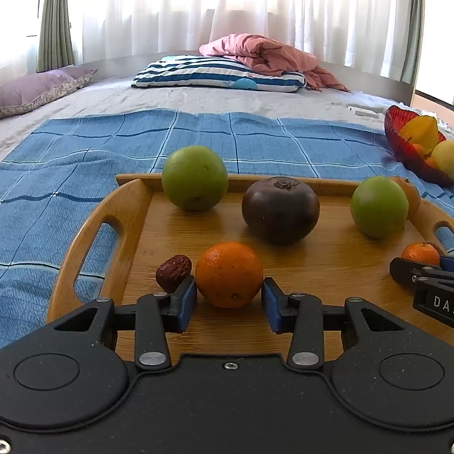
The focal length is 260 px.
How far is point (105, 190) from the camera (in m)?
0.276
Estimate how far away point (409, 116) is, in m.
0.468
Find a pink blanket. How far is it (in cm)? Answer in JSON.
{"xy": [269, 57], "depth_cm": 88.5}
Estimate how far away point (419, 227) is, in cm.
24.6
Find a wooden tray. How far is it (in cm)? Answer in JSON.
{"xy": [337, 264], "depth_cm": 20.1}
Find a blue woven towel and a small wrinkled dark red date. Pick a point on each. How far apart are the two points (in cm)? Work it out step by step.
Blue woven towel: at (15, 227), depth ~ 21.2 cm
Small wrinkled dark red date: at (174, 270), depth ~ 16.6 cm
Gap across the image ~ 19.9 cm
Depth gap = 21.2 - 16.6 = 4.6 cm
Total distance = sqrt(gap across the image**2 + depth gap**2) = sqrt(19.9**2 + 4.6**2) = 20.4 cm
